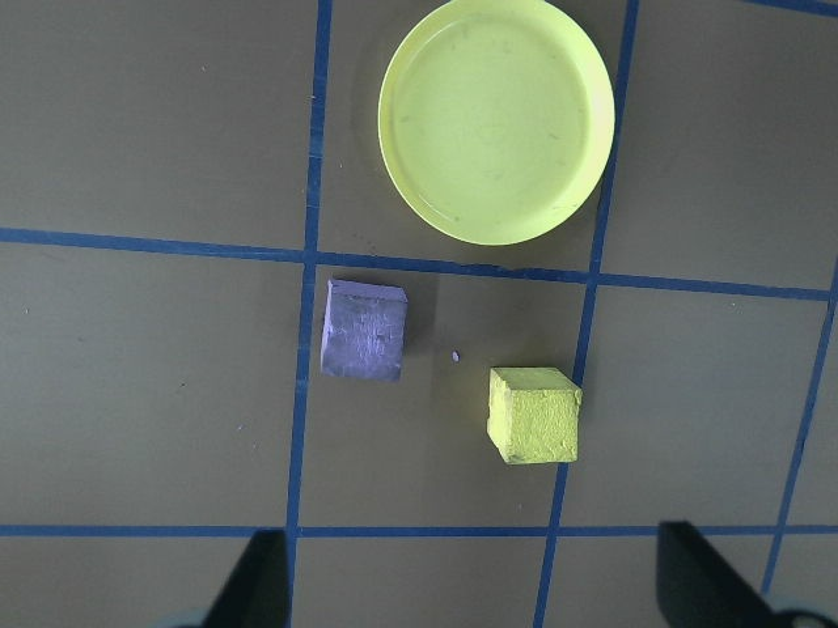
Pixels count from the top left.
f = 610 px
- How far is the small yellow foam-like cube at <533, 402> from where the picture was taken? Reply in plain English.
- Along the camera's viewing axis, the small yellow foam-like cube at <533, 402> is 0.468 meters out.
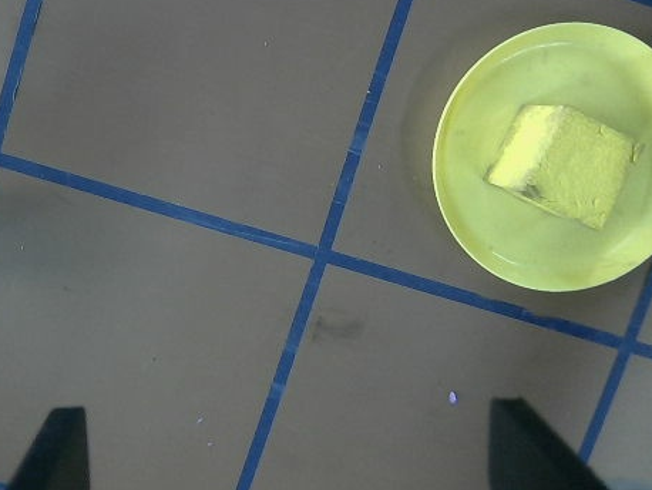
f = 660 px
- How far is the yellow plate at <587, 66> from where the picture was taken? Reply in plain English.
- Along the camera's viewing axis, the yellow plate at <587, 66> is 0.459 meters out.
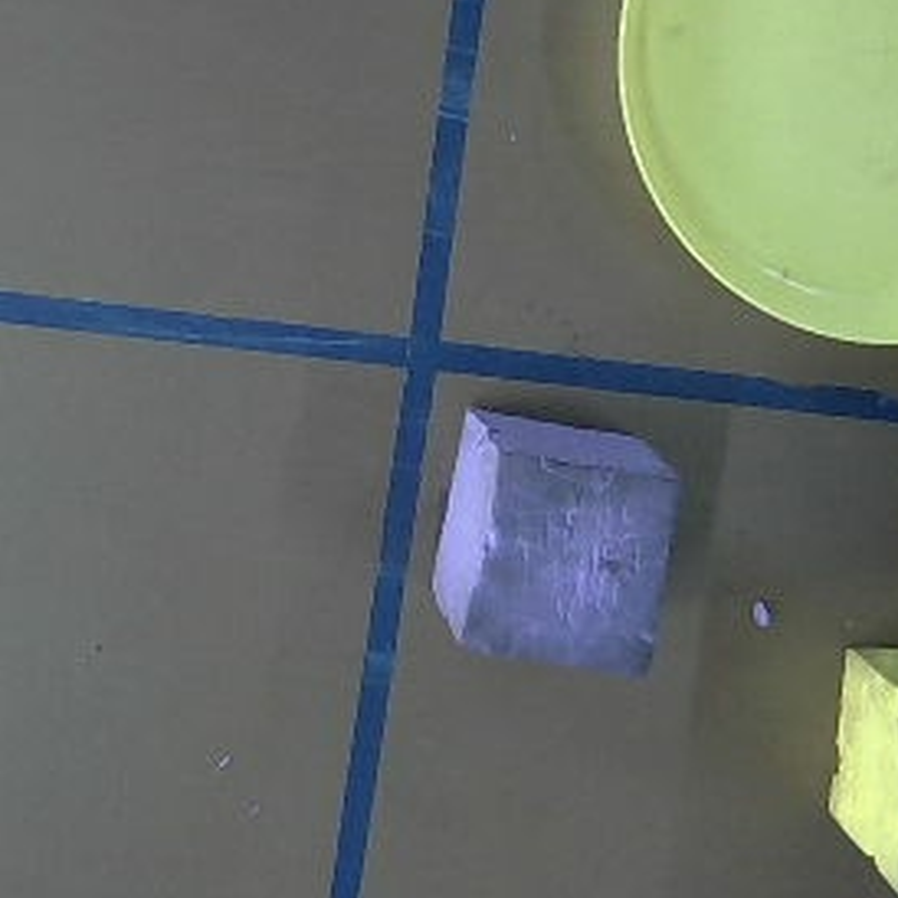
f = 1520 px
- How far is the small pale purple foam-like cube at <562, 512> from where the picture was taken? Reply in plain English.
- Along the camera's viewing axis, the small pale purple foam-like cube at <562, 512> is 0.443 meters out.
